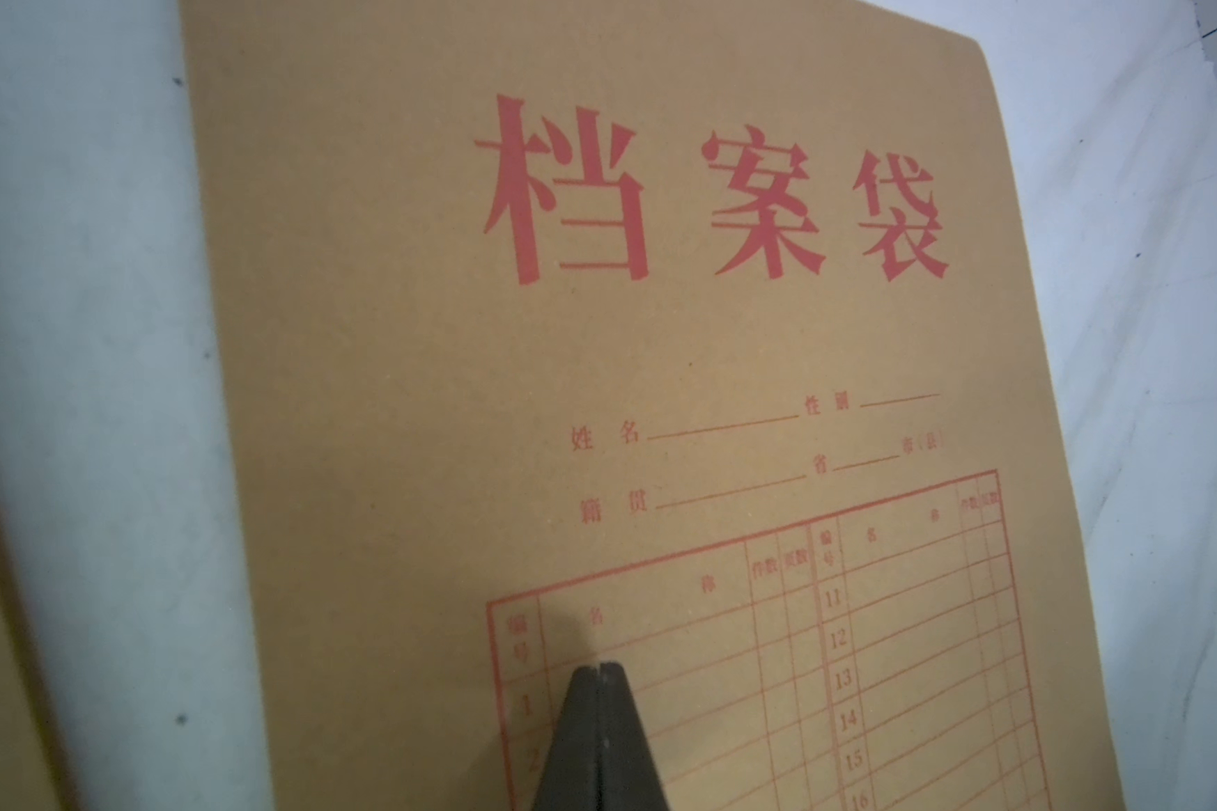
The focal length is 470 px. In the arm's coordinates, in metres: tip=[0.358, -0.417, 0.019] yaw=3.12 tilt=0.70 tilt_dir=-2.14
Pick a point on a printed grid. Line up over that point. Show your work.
Printed grid: pixel (818, 648)
Spot straight below the gripper: (579, 684)
Error right in the picture ~ 0.064 m
Error up in the picture ~ -0.002 m
Picture right, in the arm's axes = (cos(yaw), sin(yaw)) = (cos(3.12), sin(3.12)) = (-1.000, 0.022)
Picture up, in the arm's axes = (-sin(yaw), cos(yaw)) = (-0.022, -1.000)
Move = error right * picture right + error up * picture up = 0.064 * (-1.000, 0.022) + (-0.002) * (-0.022, -1.000) = (-0.064, 0.003) m
New position = tip + move = (0.358, -0.417) + (-0.064, 0.003) = (0.294, -0.414) m
Distance to move = sqrt((-0.064)**2 + 0.003**2) = 0.064 m
Lined up already (within 0.02 m)? 0.064 >= 0.02, so no
